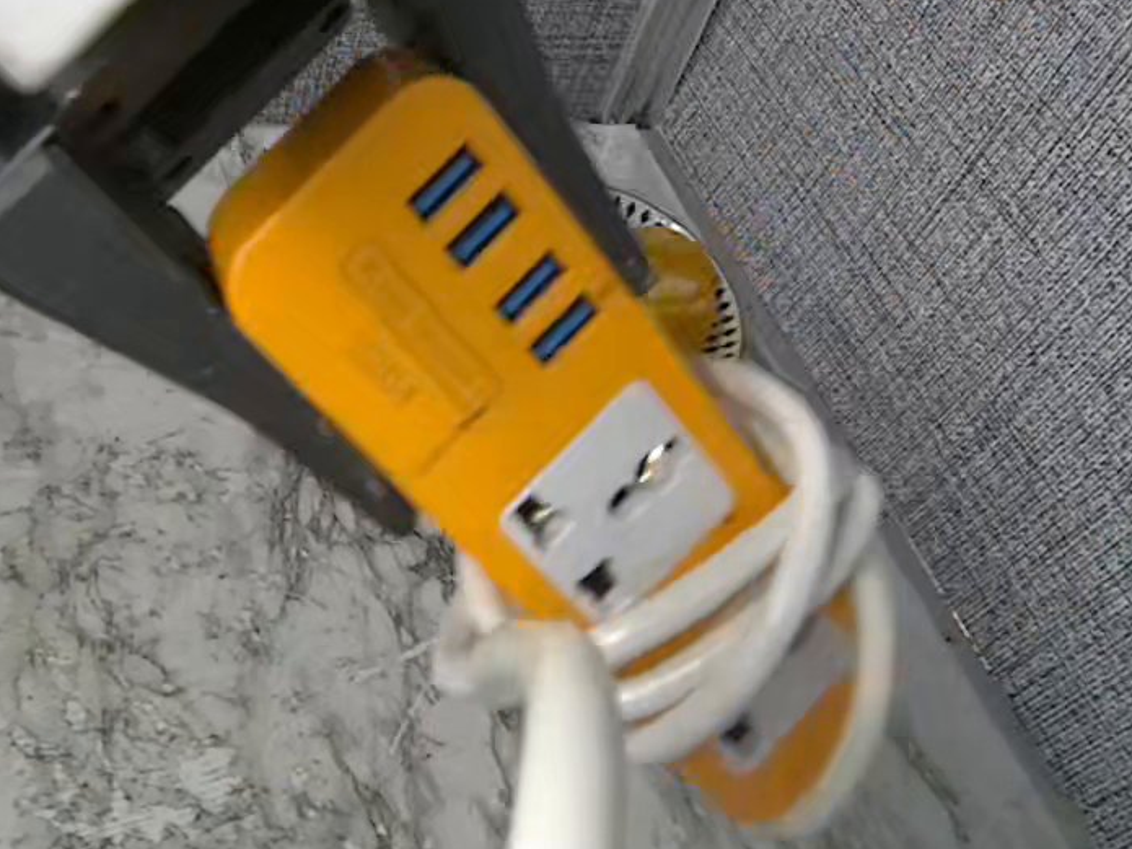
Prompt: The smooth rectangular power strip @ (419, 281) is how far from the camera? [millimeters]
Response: 161

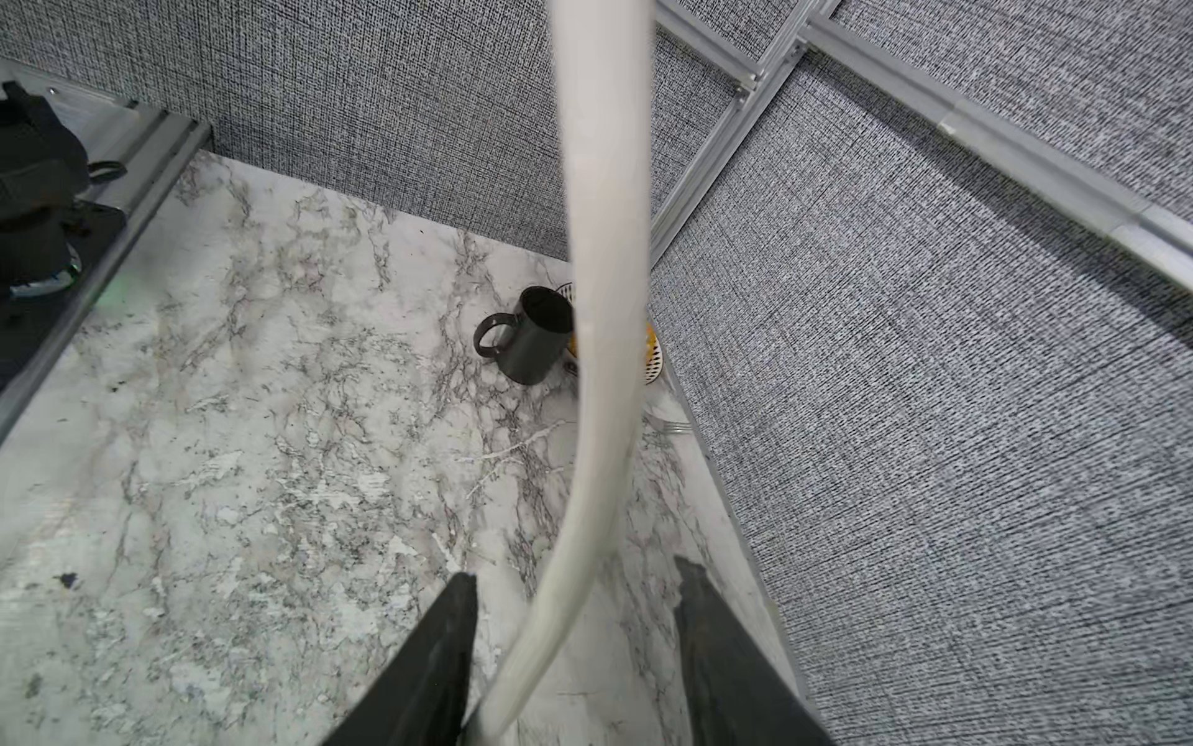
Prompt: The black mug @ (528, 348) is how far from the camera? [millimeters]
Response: 519

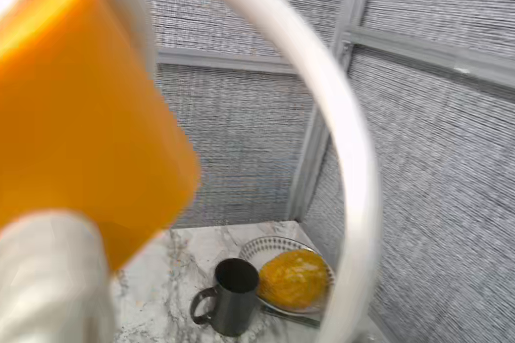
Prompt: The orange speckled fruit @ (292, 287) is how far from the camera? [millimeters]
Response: 628

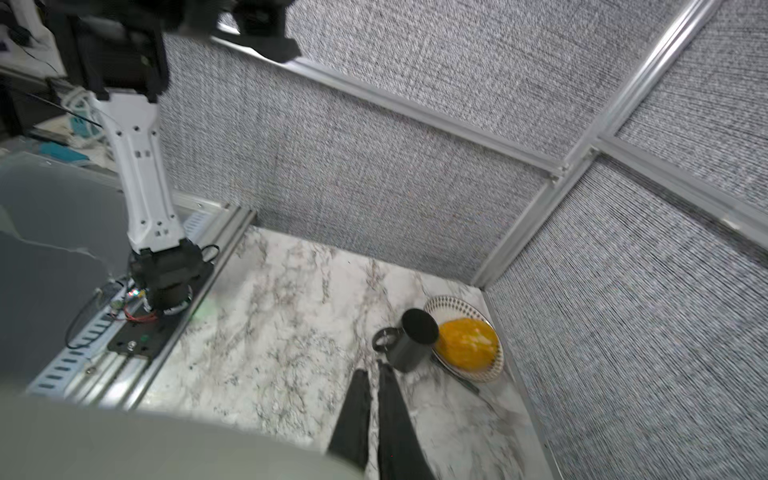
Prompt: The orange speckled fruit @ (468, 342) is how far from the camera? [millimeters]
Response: 584

